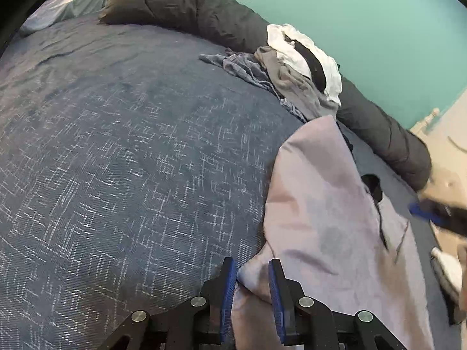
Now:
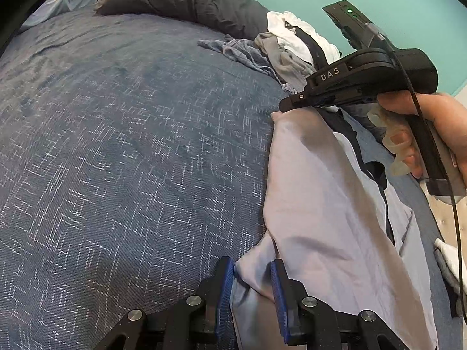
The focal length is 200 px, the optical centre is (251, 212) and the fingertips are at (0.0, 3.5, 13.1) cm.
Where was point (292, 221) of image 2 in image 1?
[291, 234]
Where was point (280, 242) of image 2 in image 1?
[278, 253]
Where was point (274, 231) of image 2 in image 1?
[272, 243]
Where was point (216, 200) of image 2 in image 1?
[216, 215]
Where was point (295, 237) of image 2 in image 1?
[293, 248]
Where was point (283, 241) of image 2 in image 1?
[281, 252]
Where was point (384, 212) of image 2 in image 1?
[378, 225]
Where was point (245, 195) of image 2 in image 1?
[242, 210]
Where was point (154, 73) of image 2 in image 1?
[157, 89]
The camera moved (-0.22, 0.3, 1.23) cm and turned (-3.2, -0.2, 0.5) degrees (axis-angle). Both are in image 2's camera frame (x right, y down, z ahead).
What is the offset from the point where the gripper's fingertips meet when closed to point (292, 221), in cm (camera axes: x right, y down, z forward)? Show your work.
In image 1: (291, 234)
Lens distortion: small
Without the rotation = (291, 234) rotated by (3.2, 0.2, -0.5) degrees = (292, 222)
Disparity in y = 222 - 221 = 1 px, too small to triangulate
Estimated depth ≈ 14.5 cm
Right of the camera = (x - centre x) * depth / focal length = (292 - 251) * 14.5 / 200 = 3.0 cm
Down from the camera = (y - centre y) * depth / focal length = (221 - 212) * 14.5 / 200 = 0.7 cm
From the fingertips = (right, down, depth) - fingertips = (3.0, 0.7, 14.5) - (0.0, 3.5, 13.1) = (3.0, -2.8, 1.4) cm
Would closing now pinch that exact spot? no
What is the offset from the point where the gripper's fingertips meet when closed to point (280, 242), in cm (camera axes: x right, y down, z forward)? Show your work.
In image 1: (278, 253)
Lens distortion: small
Without the rotation = (278, 253) rotated by (3.2, 0.2, -0.5) degrees = (279, 241)
Disparity in x = 279 - 280 = -1 px, too small to triangulate
Estimated depth ≈ 13.3 cm
Right of the camera = (x - centre x) * depth / focal length = (280 - 251) * 13.3 / 200 = 1.9 cm
Down from the camera = (y - centre y) * depth / focal length = (242 - 212) * 13.3 / 200 = 2.0 cm
From the fingertips = (right, down, depth) - fingertips = (1.9, 2.0, 13.3) - (0.0, 3.5, 13.1) = (1.9, -1.5, 0.2) cm
Would closing now pinch that exact spot? maybe
